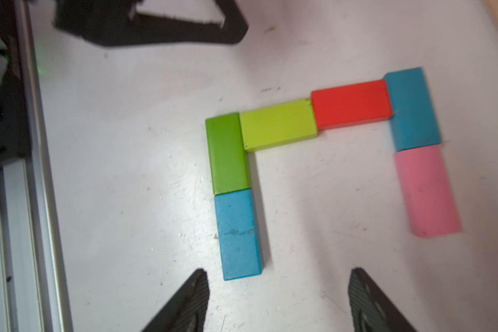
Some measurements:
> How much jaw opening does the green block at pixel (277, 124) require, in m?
roughly 0.029 meters
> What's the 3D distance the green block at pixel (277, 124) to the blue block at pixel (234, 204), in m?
roughly 0.066 meters
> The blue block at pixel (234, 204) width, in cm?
roughly 3.0 centimeters
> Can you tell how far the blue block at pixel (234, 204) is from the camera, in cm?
roughly 17.5 centimeters
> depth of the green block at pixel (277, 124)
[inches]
roughly 7.1 inches
